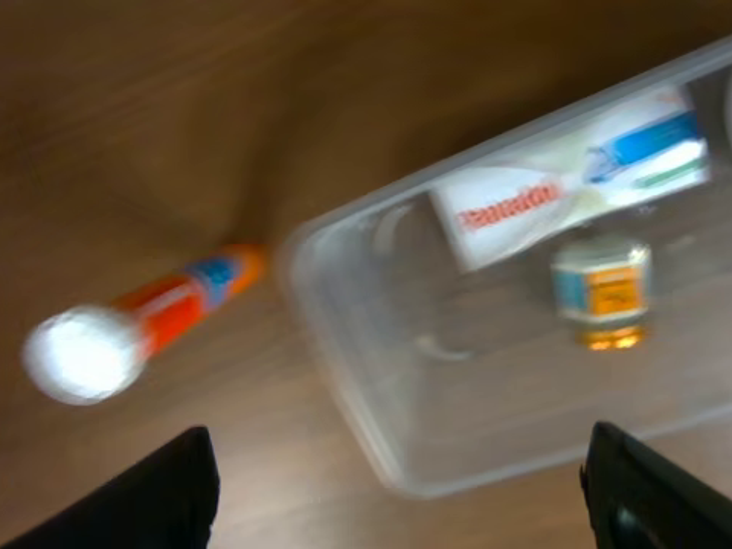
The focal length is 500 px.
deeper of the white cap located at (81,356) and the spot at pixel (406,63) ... the spot at pixel (406,63)
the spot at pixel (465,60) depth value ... 25.8cm
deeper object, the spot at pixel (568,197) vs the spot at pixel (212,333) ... the spot at pixel (212,333)
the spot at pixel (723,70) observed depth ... 23.6cm
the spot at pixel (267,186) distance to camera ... 29.9cm
